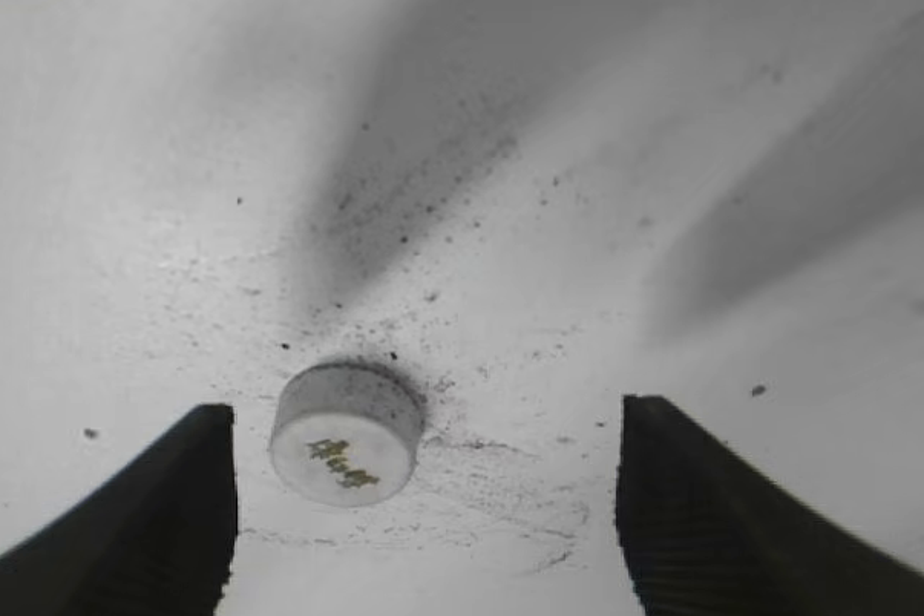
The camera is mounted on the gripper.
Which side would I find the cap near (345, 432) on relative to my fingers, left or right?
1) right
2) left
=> 2
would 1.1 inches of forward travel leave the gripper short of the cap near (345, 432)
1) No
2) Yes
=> 1
